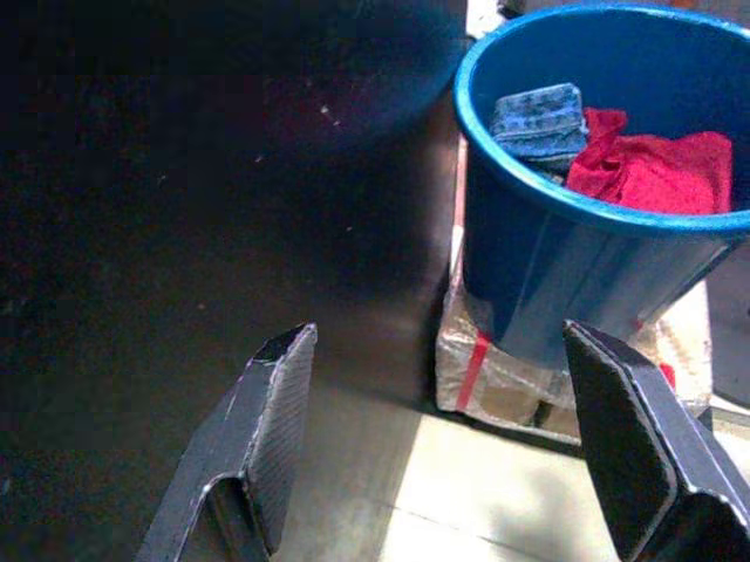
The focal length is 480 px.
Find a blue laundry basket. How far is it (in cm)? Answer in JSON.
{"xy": [553, 254], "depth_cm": 38.7}
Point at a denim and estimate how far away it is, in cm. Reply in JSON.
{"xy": [537, 123], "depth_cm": 47.3}
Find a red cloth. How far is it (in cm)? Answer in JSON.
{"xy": [647, 172], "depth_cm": 48.8}
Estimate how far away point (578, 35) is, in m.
0.476
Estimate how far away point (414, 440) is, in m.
0.742
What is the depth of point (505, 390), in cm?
61.4
